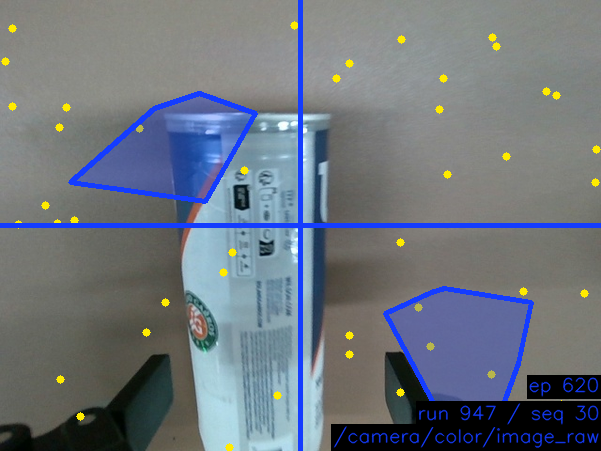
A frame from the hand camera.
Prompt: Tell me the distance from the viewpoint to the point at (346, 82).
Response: 194 mm

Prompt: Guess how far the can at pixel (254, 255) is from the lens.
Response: 152 mm

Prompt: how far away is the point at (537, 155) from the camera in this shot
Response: 204 mm

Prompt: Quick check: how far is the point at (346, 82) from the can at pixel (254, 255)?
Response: 108 mm

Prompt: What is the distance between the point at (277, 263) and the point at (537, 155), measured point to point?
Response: 162 mm

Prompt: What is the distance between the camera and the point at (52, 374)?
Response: 255 mm

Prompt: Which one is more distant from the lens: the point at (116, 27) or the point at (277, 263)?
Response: the point at (116, 27)

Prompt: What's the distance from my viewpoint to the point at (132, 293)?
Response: 235 mm

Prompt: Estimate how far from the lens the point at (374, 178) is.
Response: 210 mm

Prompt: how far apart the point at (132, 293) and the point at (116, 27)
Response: 155 mm

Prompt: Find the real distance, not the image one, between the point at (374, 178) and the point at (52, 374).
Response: 260 mm

